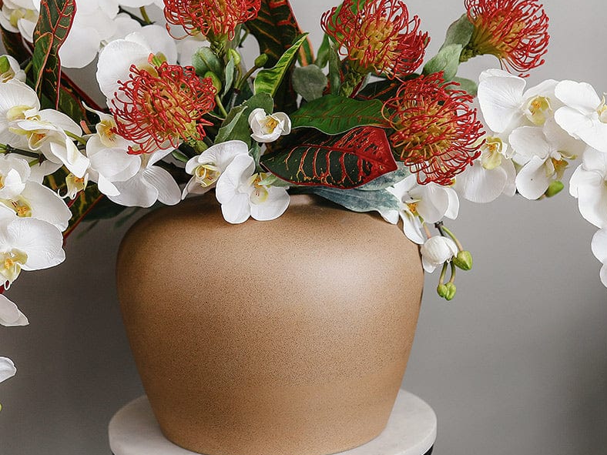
Query: 9 centimetres: is the croton leaf located at (333, 158) wider than that? Write 1 for yes and 0 for no.
Result: 0
Query: 5 centimetres: is the red pincushion protea located at (434, 128) wider than that? Write 1 for yes and 0 for no.
Result: 1
Query: Measure the straight-line distance from the croton leaf located at (333, 158) to the tan ceramic vase located at (269, 326).
Result: About 17 centimetres
Query: Give the depth of the red pincushion protea located at (434, 128) relative to the camera.
Result: About 117 centimetres
